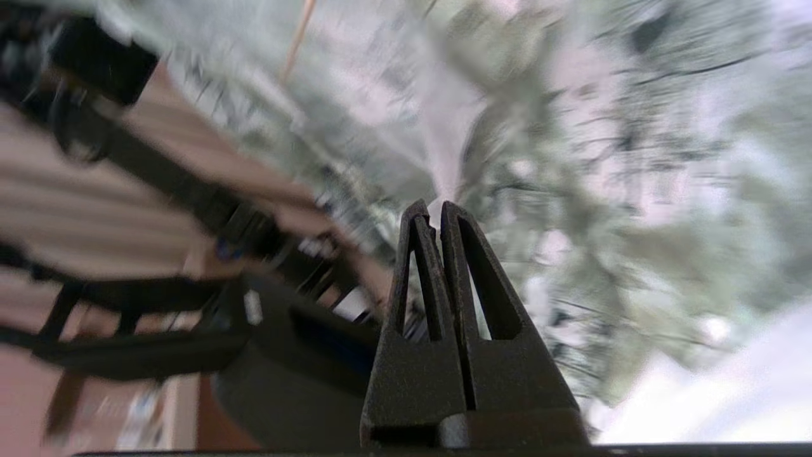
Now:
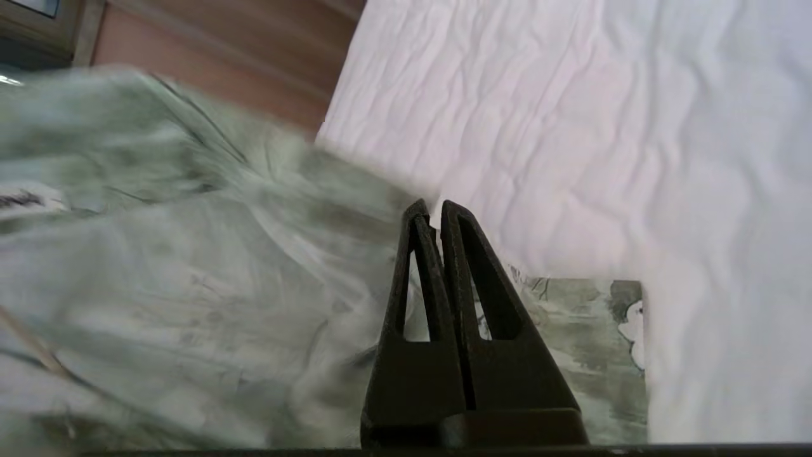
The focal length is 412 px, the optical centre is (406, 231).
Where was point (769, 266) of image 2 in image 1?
out of view
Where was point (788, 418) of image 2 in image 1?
[778, 122]
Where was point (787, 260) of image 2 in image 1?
out of view
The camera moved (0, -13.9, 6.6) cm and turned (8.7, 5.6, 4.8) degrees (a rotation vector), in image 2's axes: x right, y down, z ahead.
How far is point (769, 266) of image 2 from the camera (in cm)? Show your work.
In image 1: out of view, so can't triangulate
Depth by eye: about 22.5 cm
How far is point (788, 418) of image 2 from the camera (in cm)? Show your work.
In image 1: (778, 122)
Lens distortion: small
With the camera's turn undone = (778, 122) rotated by (-8.7, -5.6, -4.8) degrees = (694, 167)
Parallax in y = 167 - 418 = -251 px
Pixels from centre = 167 - 231 = -64 px
Depth = (focal length * move down - pixels from centre * move ahead) / parallax = (412 * (-13.9) - (-64) * 6.6) / (-251) = (-5726.8 - (-422.4)) / (-251) = -5304.4 / (-251) = 21.1 cm
